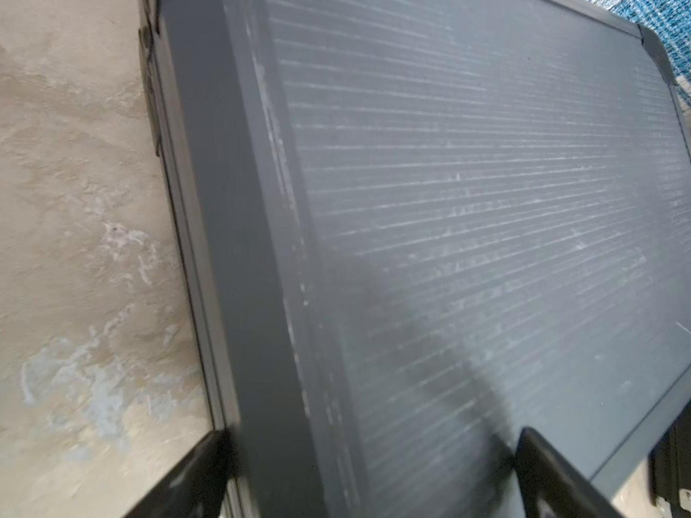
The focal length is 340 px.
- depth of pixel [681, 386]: 15.1 cm.
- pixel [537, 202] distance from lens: 11.9 cm.
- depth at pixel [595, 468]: 10.9 cm.
